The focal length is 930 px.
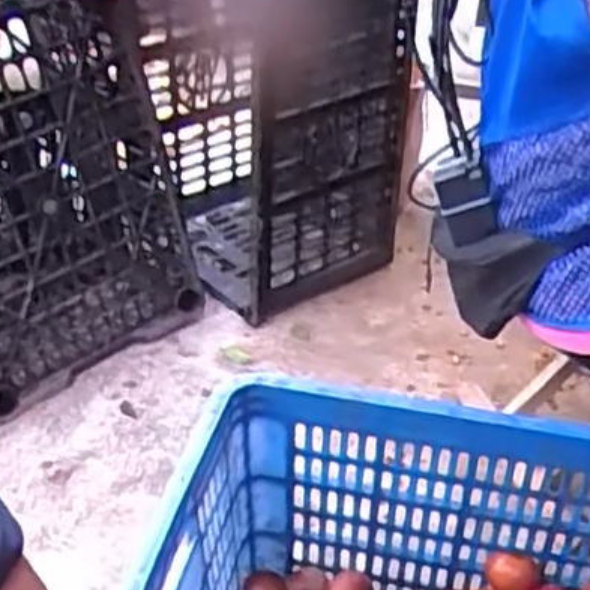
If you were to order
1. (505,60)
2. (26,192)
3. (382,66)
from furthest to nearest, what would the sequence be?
(382,66) → (26,192) → (505,60)

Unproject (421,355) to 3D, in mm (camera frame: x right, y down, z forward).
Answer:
(179, 85, 1307)

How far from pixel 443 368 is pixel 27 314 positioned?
56.4 cm

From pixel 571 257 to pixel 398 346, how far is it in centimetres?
51.1

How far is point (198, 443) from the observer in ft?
2.44

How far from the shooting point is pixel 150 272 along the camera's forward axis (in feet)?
4.40

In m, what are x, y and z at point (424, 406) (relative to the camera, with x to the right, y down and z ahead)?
(0.111, 0.095, 0.787)

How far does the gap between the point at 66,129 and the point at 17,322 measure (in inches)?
9.95

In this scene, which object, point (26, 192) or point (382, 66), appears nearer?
point (26, 192)

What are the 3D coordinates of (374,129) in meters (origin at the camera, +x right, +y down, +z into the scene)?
(0.115, -0.237, 1.355)

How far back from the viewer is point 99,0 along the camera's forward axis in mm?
1155

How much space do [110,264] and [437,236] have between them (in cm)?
52.3

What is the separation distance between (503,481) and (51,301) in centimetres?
71.4

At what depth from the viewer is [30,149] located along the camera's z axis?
3.862 feet

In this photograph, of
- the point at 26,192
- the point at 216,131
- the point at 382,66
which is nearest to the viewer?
the point at 26,192

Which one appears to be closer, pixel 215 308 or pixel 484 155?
pixel 484 155

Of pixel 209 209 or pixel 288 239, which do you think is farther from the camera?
pixel 209 209

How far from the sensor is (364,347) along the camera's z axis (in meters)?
1.33

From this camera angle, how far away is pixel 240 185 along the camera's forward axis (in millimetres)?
1657

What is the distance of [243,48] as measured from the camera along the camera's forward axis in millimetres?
1396

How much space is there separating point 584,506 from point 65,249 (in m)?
0.78

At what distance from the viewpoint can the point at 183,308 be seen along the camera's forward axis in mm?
1342

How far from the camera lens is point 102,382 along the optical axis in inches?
49.27
